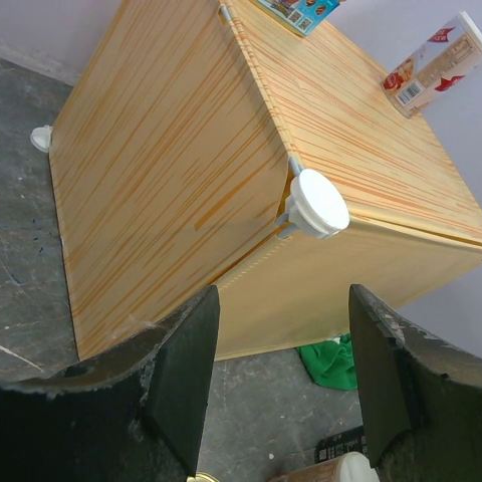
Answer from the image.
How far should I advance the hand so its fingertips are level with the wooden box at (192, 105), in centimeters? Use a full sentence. The forward distance from the fingertips along the gripper's pointing direction to the wooden box at (192, 105) is 16.7cm.
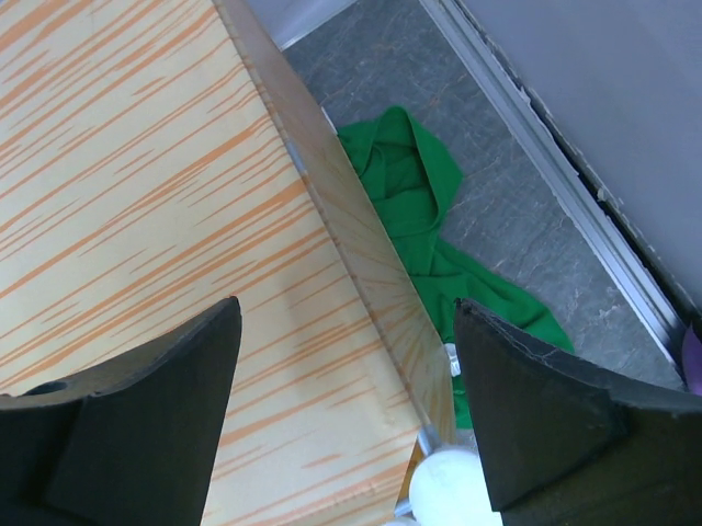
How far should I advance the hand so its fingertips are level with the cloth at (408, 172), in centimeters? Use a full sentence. The forward distance from the fingertips along the gripper's pointing direction to the cloth at (408, 172) is 30.6cm.
